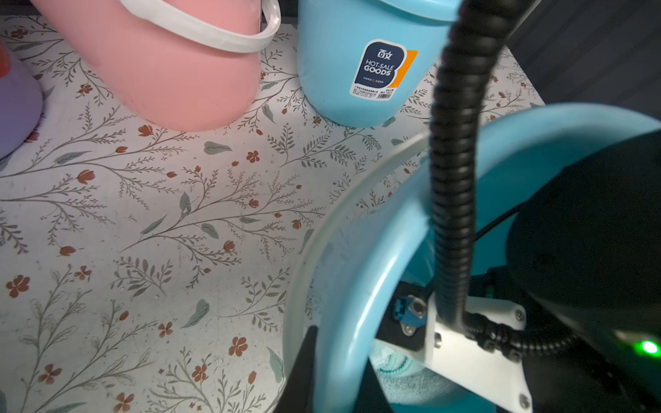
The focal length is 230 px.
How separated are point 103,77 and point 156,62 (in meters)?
0.076

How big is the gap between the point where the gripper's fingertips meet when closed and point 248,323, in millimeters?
170

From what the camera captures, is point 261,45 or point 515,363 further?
point 261,45

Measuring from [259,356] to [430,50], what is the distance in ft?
1.081

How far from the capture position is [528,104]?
1.538 ft

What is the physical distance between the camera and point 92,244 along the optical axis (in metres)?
0.227

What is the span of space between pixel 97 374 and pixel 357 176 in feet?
1.043

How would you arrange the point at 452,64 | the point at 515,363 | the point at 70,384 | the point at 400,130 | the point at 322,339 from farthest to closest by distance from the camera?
the point at 400,130
the point at 70,384
the point at 515,363
the point at 322,339
the point at 452,64

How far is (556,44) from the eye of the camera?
502 mm

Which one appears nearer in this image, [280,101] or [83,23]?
[83,23]

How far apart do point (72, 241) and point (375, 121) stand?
1.187 ft

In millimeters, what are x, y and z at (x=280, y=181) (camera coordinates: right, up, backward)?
(-63, 29, -293)

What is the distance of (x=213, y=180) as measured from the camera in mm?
275

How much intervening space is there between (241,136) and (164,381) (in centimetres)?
25.3

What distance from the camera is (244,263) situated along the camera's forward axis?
250 millimetres

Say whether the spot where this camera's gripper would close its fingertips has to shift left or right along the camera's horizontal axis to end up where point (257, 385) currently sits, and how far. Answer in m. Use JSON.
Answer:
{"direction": "left", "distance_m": 0.068}

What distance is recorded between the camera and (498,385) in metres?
0.102

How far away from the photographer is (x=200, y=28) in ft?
0.507

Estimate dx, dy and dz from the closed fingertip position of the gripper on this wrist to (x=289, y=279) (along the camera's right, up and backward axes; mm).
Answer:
(-45, -25, -159)

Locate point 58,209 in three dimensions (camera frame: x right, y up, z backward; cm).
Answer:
(-27.2, -0.3, -23.0)

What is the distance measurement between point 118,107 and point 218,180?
0.491ft

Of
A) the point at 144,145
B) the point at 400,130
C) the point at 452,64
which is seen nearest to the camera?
the point at 452,64

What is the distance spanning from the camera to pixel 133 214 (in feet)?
0.799

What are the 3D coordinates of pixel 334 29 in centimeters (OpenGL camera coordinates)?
(0.4, 15.8, -22.2)

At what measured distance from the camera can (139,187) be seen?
25.4 cm

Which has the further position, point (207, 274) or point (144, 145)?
point (144, 145)

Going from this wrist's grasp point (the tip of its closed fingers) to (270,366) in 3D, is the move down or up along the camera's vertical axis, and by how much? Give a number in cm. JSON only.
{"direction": "down", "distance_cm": 9.4}
